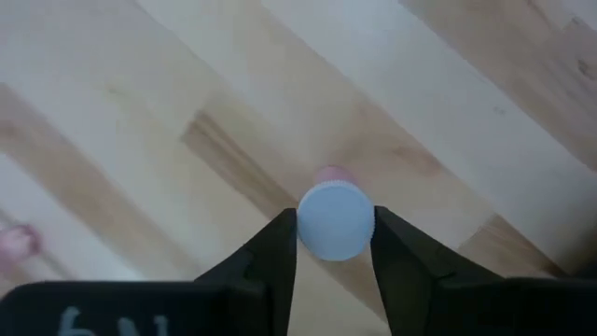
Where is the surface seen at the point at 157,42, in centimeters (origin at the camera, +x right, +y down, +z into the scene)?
(-8.8, -7.7, 17.9)

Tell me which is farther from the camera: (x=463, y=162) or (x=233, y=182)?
(x=233, y=182)

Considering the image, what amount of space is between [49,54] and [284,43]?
0.15 metres

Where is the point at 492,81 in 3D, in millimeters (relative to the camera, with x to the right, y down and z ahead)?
(98, -46, 154)

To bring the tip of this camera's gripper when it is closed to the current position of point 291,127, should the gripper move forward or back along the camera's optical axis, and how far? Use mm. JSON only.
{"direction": "forward", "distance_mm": 66}

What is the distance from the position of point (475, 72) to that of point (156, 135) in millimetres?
188

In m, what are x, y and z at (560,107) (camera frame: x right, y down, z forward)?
(0.131, -0.032, 0.151)

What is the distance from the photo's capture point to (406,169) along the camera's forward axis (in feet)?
0.55

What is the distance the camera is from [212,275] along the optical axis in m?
0.06

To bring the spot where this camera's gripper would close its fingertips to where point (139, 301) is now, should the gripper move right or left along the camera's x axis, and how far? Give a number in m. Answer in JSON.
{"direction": "left", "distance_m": 0.030}

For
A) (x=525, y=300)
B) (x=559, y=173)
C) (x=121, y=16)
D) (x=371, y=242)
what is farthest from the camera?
(x=121, y=16)

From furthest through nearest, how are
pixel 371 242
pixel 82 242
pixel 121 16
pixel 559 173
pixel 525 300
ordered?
pixel 82 242, pixel 121 16, pixel 559 173, pixel 371 242, pixel 525 300

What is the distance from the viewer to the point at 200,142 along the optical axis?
0.610 feet

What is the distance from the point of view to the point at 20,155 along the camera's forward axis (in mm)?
209

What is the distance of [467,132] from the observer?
0.16m

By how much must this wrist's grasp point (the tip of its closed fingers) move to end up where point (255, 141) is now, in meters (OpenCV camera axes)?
(-0.039, -0.036, 0.071)

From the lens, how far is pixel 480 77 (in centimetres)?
15.4

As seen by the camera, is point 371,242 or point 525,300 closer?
point 525,300

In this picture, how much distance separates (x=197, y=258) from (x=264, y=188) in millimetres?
69

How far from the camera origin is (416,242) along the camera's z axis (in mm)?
77

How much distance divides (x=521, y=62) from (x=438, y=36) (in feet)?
0.14

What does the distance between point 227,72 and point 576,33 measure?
0.18 meters

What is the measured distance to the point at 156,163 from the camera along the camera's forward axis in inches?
7.61

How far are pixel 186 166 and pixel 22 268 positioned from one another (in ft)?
0.54

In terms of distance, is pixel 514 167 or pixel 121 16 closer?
pixel 514 167

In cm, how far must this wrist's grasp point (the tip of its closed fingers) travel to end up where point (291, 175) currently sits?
7.5

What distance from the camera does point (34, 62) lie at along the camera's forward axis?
0.638 feet
